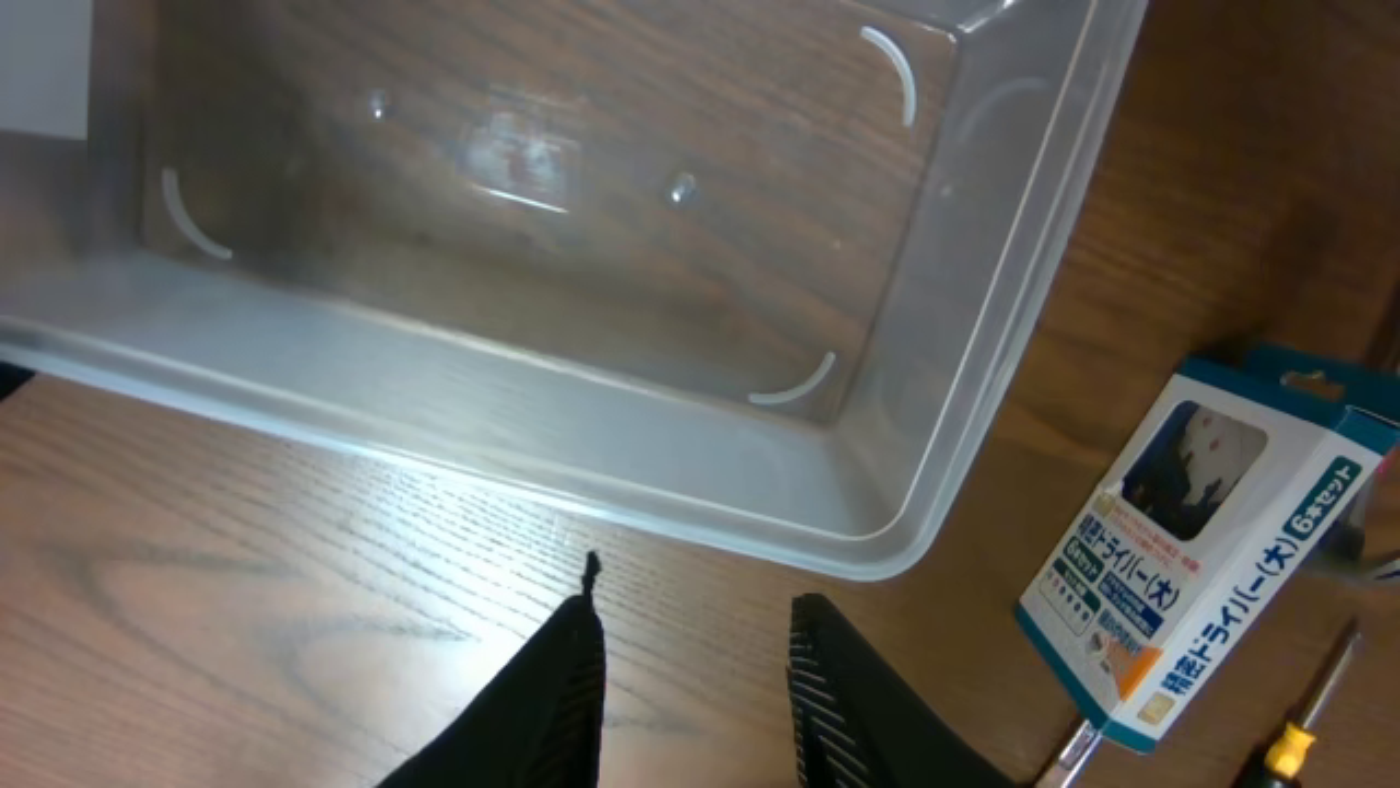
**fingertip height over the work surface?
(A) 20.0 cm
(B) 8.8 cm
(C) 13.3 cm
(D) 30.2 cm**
A

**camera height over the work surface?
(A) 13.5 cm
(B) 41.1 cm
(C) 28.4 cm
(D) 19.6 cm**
C

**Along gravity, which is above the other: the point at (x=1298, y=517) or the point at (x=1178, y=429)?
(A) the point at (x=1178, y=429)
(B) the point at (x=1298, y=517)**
B

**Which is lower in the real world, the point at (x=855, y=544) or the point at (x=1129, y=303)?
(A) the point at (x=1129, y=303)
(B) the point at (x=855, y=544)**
A

